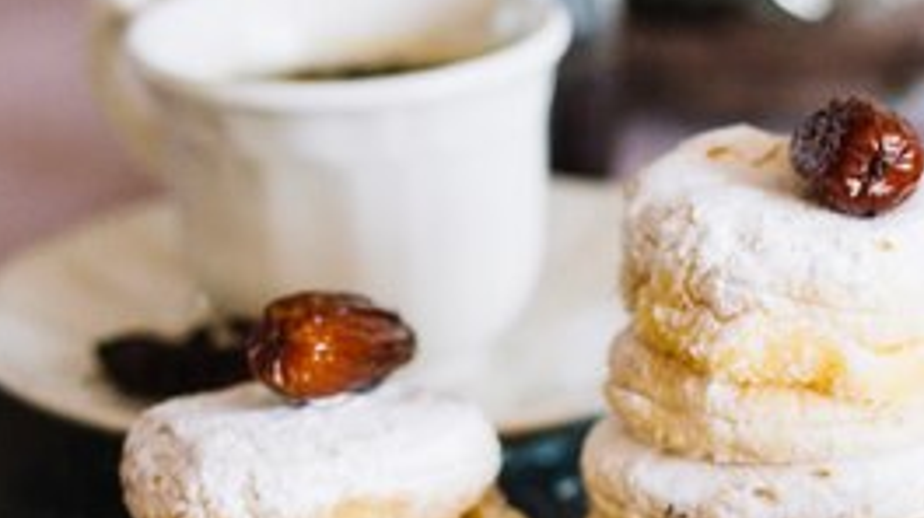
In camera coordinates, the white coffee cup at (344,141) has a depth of 31.2 inches.
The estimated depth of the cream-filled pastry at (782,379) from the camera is 27.4 inches.
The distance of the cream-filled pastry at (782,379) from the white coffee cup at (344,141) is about 5.3 inches.
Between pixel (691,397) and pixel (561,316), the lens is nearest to pixel (691,397).
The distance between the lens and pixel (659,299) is 27.6 inches.
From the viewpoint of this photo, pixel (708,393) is 27.5 inches away.
